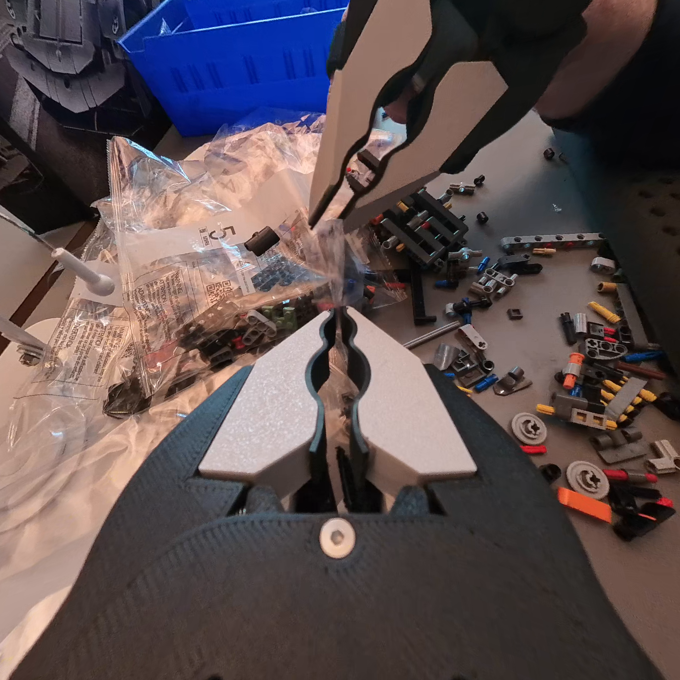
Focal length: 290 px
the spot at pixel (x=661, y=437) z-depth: 16.5 cm.
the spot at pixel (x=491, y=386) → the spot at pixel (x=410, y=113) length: 17.4 cm.
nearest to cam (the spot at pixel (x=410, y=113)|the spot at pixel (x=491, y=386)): The spot at pixel (x=410, y=113).
